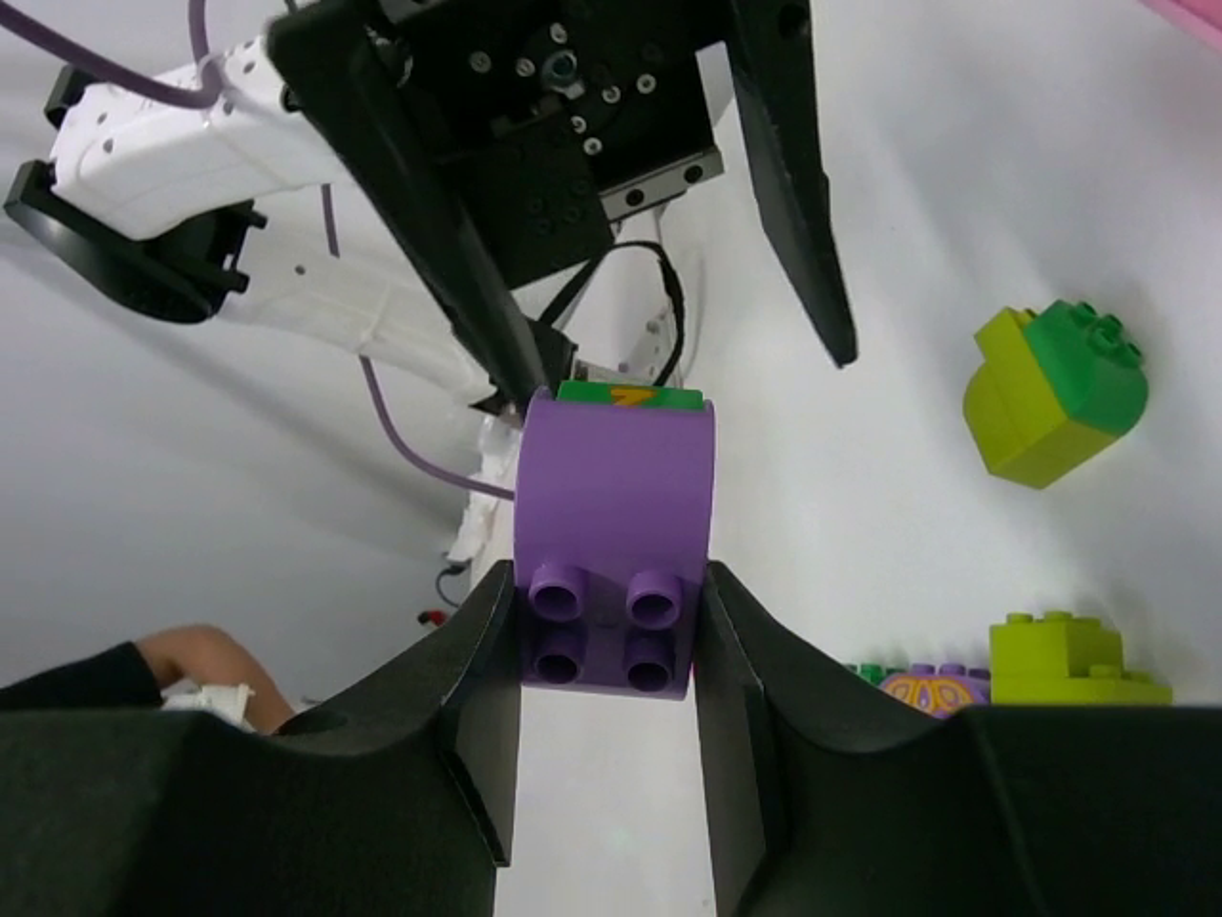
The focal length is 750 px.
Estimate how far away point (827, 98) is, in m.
0.54
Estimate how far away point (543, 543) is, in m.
0.12
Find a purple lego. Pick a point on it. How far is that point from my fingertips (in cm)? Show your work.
Where the fingertips would meet: at (610, 577), depth: about 14.9 cm
Purple lego: at (613, 505), depth: about 12.0 cm
Forward = object depth - fingertip depth = 12.0 - 14.9 = -2.9 cm
Right of the fingertips: about 0.1 cm
Down from the fingertips: about -1.6 cm
Straight-line distance = sqrt(forward^2 + right^2 + down^2) = sqrt((-2.9)^2 + 0.1^2 + (-1.6)^2) = 3.3 cm
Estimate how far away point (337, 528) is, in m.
1.48
